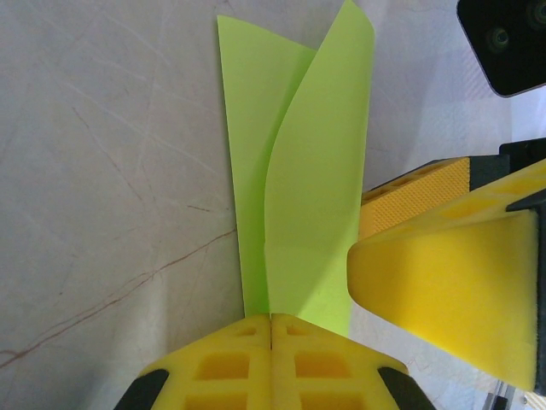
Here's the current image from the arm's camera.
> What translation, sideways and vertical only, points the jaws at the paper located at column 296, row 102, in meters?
0.008 to the right / 0.055 up
